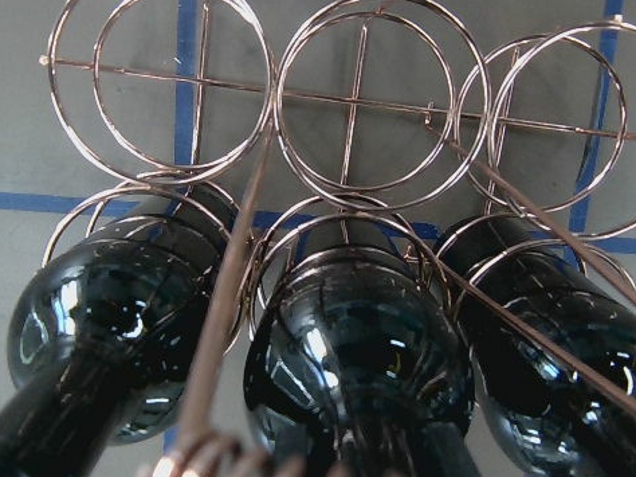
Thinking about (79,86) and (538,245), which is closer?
(538,245)

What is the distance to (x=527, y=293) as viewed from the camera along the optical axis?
0.242 m

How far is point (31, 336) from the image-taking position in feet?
0.675

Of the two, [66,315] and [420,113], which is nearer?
[66,315]

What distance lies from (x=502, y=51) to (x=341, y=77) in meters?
0.089

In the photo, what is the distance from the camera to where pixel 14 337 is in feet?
0.698

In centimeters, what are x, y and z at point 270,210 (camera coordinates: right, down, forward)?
(-2.8, -1.7, 36.6)

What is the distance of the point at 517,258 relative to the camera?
272mm

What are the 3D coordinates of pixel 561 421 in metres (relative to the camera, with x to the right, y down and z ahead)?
(0.080, 0.060, 0.203)

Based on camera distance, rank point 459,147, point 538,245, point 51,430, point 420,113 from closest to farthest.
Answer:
point 51,430 < point 538,245 < point 459,147 < point 420,113

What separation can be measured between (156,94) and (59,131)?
60 millimetres

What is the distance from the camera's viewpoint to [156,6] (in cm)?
34.0

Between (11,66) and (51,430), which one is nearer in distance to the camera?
(51,430)

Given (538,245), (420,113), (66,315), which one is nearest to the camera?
(66,315)

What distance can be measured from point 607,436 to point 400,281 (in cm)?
7.8

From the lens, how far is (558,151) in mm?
361

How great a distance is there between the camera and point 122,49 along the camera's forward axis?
34.5 centimetres

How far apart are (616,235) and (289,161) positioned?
205mm

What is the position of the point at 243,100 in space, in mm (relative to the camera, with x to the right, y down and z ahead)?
(-42, -78, 351)

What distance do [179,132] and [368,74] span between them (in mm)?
113

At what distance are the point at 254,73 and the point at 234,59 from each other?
13 millimetres

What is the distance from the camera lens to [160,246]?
0.227 m

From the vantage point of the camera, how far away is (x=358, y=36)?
0.343m
